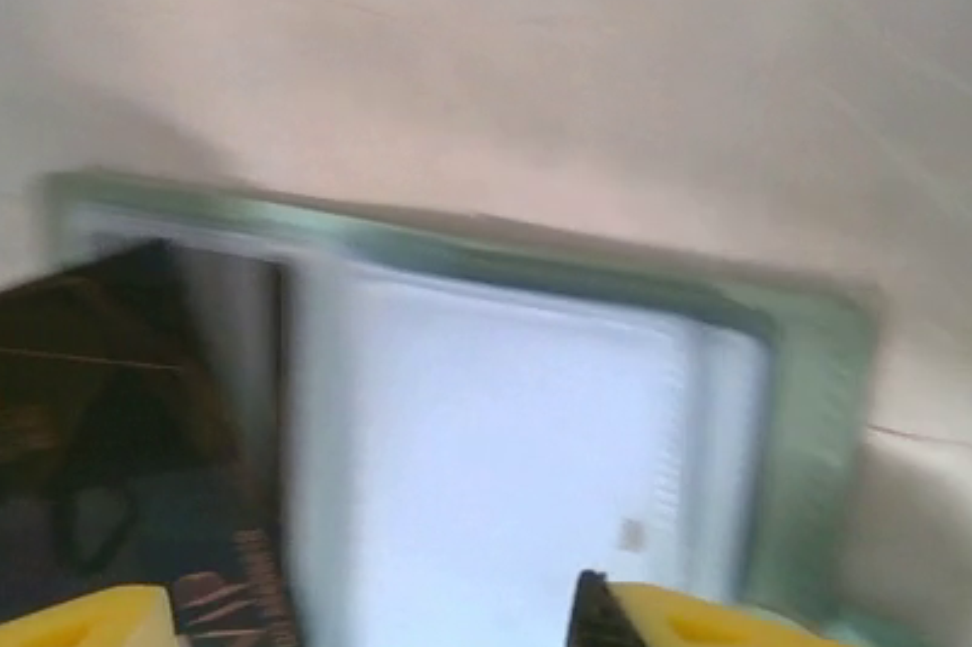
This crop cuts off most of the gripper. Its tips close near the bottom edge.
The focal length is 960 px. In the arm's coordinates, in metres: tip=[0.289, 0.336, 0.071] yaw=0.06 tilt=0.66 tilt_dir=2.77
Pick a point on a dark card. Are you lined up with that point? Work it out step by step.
Dark card: at (69, 386)
Where the gripper would land if lowered straight down: (586, 461)
Offset right in the picture ~ -0.087 m
Offset up in the picture ~ 0.001 m
Picture right, in the arm's axes = (cos(yaw), sin(yaw)) = (cos(0.06), sin(0.06)) = (0.998, 0.060)
Picture up, in the arm's axes = (-sin(yaw), cos(yaw)) = (-0.060, 0.998)
Move = offset right * picture right + offset up * picture up = -0.087 * (0.998, 0.060) + 0.001 * (-0.060, 0.998) = (-0.087, -0.004) m
Goal = tip + move = (0.289, 0.336) + (-0.087, -0.004) = (0.202, 0.332) m
Length of the move = sqrt((-0.087)**2 + (-0.004)**2) = 0.087 m
Lined up (within 0.02 m)? 0.087 >= 0.02, so no
